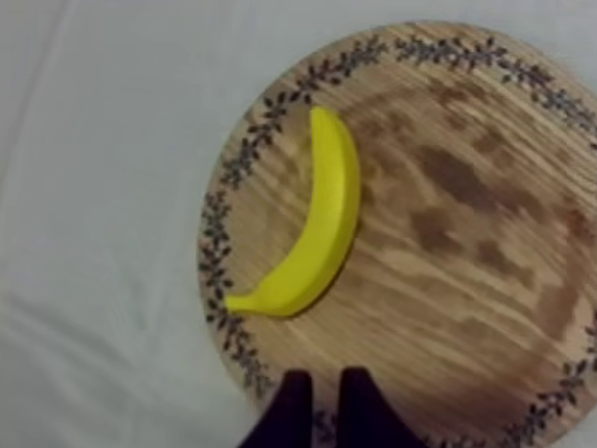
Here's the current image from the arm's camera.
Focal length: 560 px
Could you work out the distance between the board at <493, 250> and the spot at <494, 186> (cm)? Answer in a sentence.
The estimated distance from the spot at <494, 186> to the board at <493, 250> is 5 cm.
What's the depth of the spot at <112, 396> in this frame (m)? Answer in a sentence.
The range from the camera to the spot at <112, 396> is 0.50 m.
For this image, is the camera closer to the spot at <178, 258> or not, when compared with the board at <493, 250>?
nope
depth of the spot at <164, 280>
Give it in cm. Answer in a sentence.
The spot at <164, 280> appears at a camera distance of 49 cm.
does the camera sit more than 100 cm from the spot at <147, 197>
nope
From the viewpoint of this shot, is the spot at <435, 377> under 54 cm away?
yep
